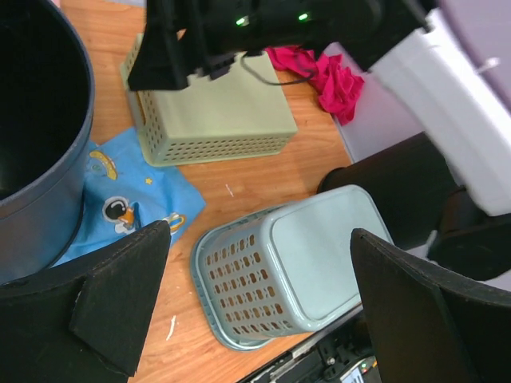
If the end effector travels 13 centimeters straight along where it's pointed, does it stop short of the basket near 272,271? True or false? False.
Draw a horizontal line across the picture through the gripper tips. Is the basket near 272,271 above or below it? Below.
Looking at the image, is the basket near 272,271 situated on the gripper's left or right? Right.
